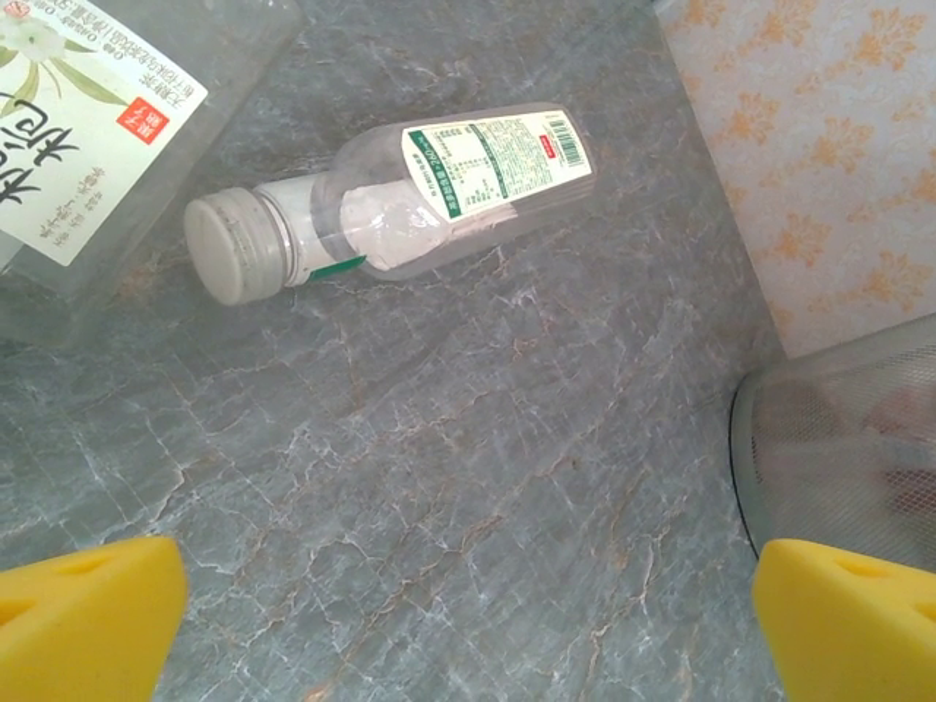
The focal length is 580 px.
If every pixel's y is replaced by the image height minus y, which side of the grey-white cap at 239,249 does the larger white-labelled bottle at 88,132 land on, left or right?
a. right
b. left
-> b
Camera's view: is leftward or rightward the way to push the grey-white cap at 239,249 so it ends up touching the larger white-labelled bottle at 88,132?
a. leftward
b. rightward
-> a
